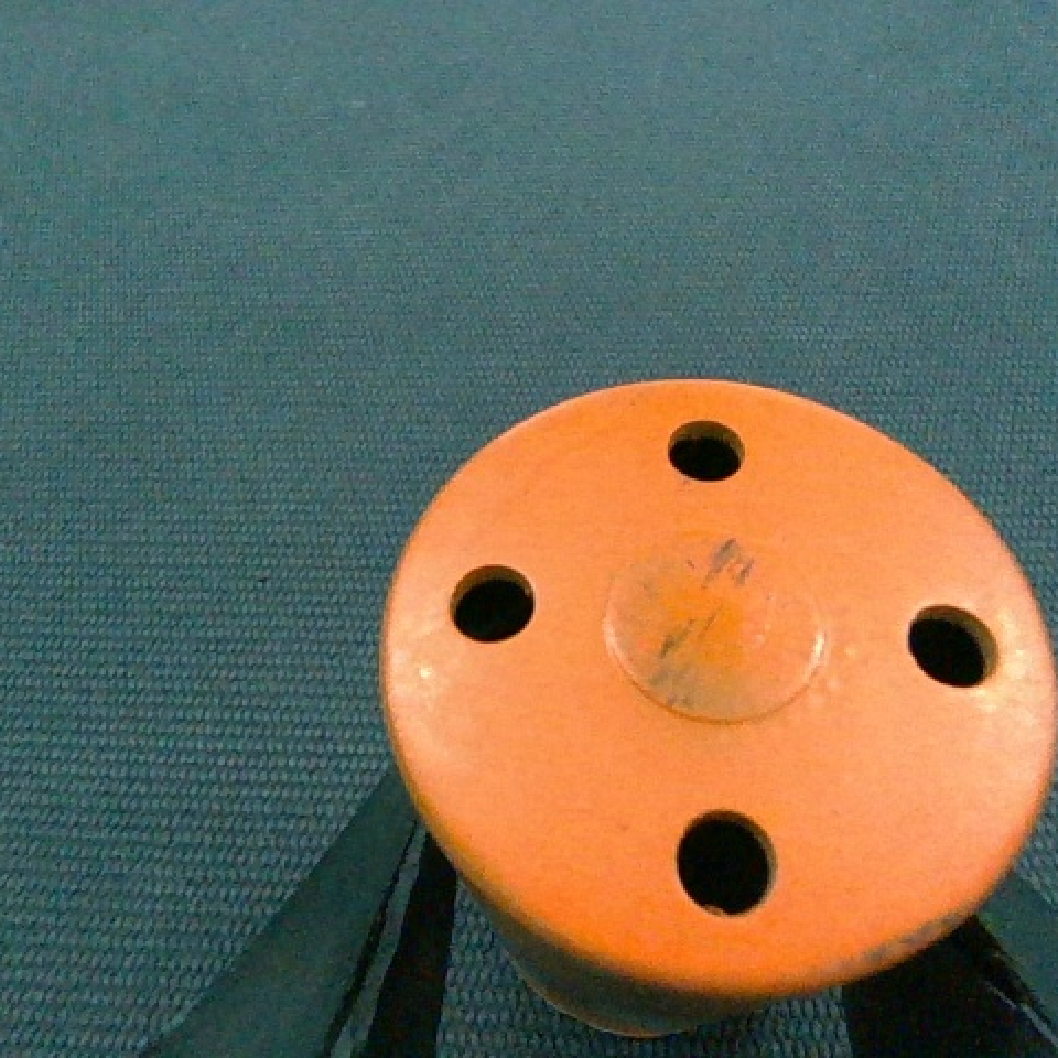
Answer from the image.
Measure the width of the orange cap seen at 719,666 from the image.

About 4.8cm.

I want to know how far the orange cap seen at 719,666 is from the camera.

Depth: 6.3cm.

